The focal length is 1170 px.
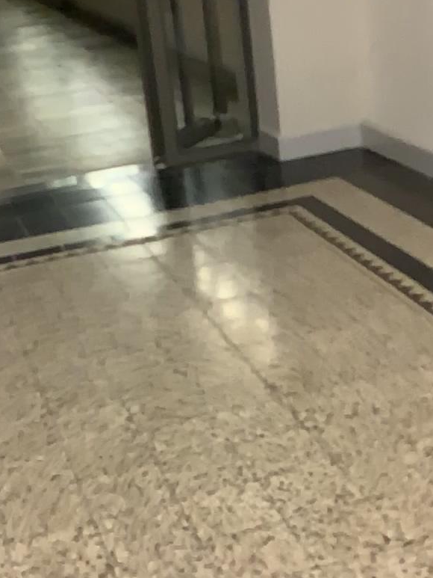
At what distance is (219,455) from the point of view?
2.94m

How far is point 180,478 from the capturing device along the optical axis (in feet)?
9.37

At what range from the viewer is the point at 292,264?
4.25 meters

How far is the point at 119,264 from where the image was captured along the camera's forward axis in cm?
447

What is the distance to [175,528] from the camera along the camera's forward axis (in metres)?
2.64

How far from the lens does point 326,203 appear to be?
4958 mm
